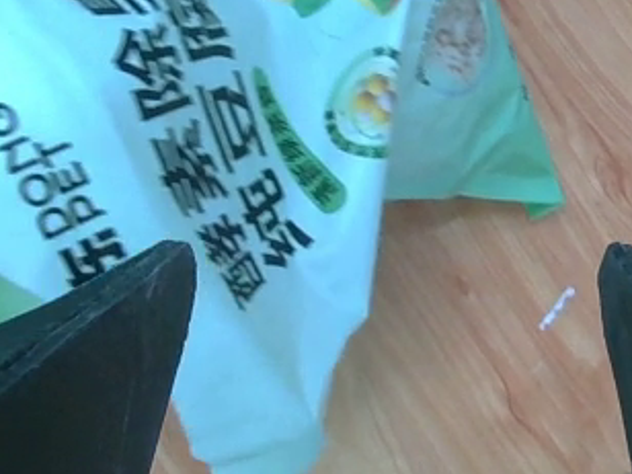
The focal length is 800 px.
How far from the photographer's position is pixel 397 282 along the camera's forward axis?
35.9 cm

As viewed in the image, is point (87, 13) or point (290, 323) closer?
point (87, 13)

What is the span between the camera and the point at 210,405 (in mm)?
207

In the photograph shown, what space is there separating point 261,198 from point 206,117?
3.0 cm

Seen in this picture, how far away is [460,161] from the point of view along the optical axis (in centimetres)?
32.7

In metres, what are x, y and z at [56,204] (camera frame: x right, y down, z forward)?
(-0.058, -0.008, 0.192)

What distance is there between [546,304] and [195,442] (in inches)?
8.27

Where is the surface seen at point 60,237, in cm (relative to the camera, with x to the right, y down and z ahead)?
(-5.8, -0.1, 19.3)

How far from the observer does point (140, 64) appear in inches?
8.10

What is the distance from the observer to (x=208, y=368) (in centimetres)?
20.5

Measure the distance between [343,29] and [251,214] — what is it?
82 millimetres

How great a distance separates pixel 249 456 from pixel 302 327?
1.56 inches

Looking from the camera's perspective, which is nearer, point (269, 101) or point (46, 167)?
point (46, 167)

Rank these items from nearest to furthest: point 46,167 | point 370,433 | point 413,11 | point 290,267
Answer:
1. point 46,167
2. point 290,267
3. point 413,11
4. point 370,433

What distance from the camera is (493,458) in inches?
13.83

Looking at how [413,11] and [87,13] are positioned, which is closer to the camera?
[87,13]

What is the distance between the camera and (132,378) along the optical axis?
129mm

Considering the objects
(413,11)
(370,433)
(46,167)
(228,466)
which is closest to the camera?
(46,167)

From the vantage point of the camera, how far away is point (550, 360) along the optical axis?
1.190ft

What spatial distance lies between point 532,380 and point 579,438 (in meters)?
0.034

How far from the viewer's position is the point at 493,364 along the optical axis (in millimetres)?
358

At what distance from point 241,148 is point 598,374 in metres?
0.218

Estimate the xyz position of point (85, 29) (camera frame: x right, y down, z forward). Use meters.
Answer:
(-0.055, -0.050, 0.198)
